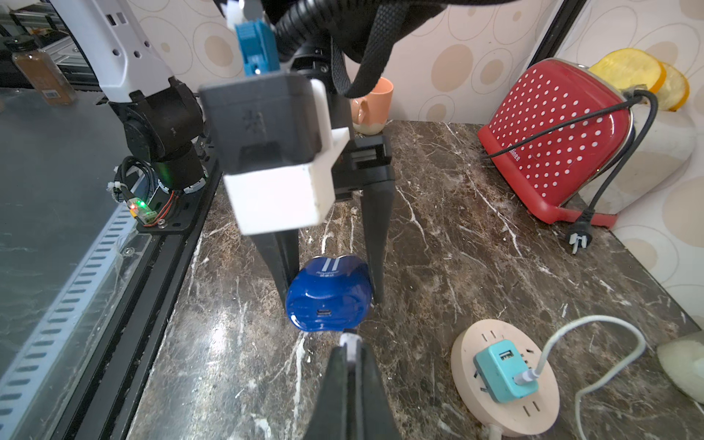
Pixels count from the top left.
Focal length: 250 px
1. Could a parallel gripper set to 0.07 metres close around the teal adapter seen at (502, 375)?
yes
2. Checking: how far is the round pink socket hub seen at (533, 411) from the teal adapter seen at (502, 375)? In metres, please. Roughly is fine.
roughly 0.07 metres
